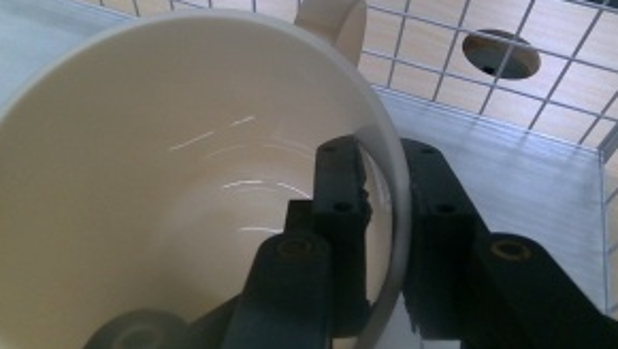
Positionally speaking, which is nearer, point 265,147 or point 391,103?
point 265,147

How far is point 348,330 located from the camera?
0.267ft

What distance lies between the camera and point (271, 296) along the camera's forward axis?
0.204 ft

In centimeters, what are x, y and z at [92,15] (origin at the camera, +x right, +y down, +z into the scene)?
(-12.8, -9.4, 27.5)

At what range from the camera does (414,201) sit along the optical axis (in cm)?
8.6

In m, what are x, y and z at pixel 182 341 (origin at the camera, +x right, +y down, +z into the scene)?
(-0.016, 0.021, 0.060)

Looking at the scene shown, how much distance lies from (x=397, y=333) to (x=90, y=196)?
0.370ft

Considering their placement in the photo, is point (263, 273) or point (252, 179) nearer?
point (263, 273)

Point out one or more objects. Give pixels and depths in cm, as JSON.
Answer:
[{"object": "cream ceramic mug", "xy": [128, 213], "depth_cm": 16.8}]

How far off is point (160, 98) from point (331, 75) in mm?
67

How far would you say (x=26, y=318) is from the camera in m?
0.108

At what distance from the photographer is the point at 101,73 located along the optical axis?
133mm

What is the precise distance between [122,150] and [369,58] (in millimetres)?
160

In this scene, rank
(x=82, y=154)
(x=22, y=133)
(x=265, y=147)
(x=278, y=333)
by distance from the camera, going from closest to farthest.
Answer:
(x=278, y=333) → (x=22, y=133) → (x=82, y=154) → (x=265, y=147)

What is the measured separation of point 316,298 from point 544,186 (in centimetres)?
18.1

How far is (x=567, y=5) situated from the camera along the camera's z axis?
1.060ft

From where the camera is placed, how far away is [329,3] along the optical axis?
161 mm

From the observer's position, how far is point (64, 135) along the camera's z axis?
135mm
